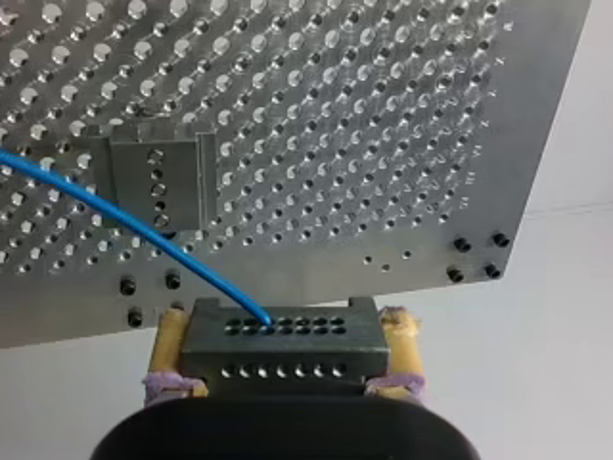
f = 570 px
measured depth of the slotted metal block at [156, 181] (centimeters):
31.7
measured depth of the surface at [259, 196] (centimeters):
36.5
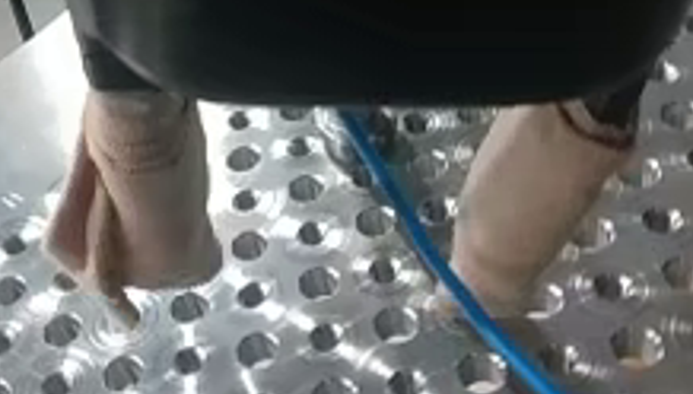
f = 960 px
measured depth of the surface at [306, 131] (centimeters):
23.5
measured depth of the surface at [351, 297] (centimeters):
19.9
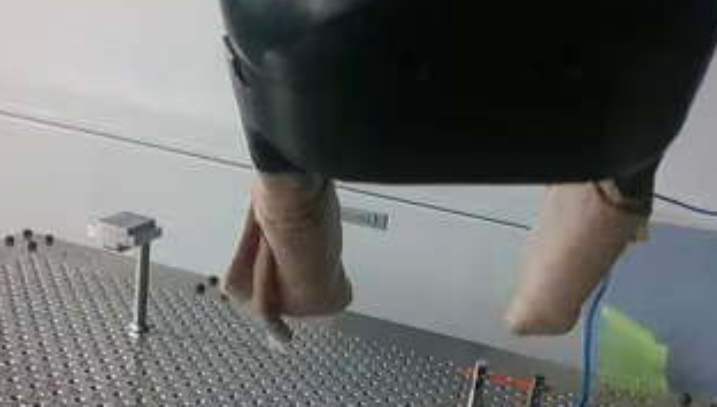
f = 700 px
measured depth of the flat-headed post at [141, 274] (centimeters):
65.8
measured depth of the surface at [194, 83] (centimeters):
148.6
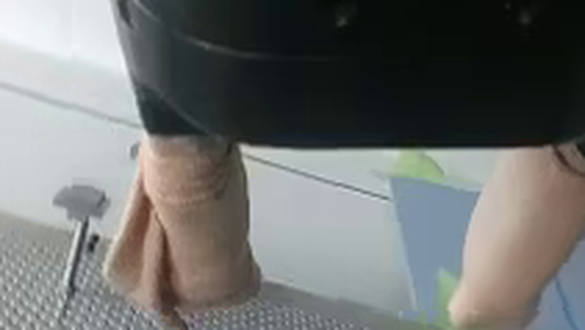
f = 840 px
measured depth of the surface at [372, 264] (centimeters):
143.0
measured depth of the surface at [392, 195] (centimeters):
142.5
